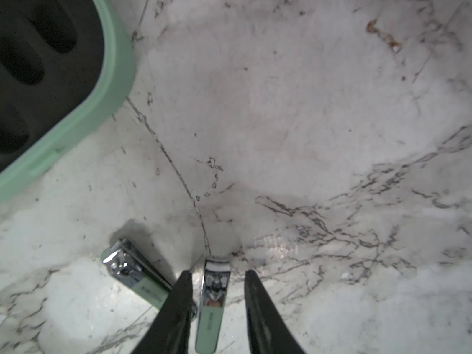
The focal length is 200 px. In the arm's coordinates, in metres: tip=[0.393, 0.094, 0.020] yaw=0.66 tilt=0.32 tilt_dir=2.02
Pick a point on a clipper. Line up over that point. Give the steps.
Clipper: at (212, 306)
Where the gripper would land: (221, 285)
Gap right in the image ≈ -0.004 m
Gap up in the image ≈ -0.010 m
Image right, in the arm's axes = (cos(yaw), sin(yaw)) = (cos(0.66), sin(0.66)) = (0.790, 0.613)
Image up, in the arm's axes = (-sin(yaw), cos(yaw)) = (-0.613, 0.790)
Move = gap right × image right + gap up × image up = -0.004 × (0.790, 0.613) + (-0.010) × (-0.613, 0.790) = (0.003, -0.010) m
Target = tip + move = (0.393, 0.094) + (0.003, -0.010) = (0.396, 0.084) m
Distance to move = √(0.003² + (-0.010)²) = 0.010 m
Lined up before moving (within 0.02 m)? 0.010 < 0.02, so yes
